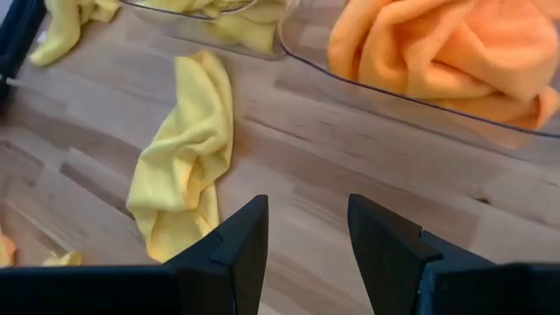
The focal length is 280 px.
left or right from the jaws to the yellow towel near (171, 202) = left
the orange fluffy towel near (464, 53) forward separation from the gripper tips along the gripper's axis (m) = 0.124
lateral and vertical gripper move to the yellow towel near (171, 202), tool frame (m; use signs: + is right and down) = [-0.140, 0.105]
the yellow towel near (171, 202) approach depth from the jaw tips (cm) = 18.7
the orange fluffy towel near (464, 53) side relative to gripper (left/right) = right
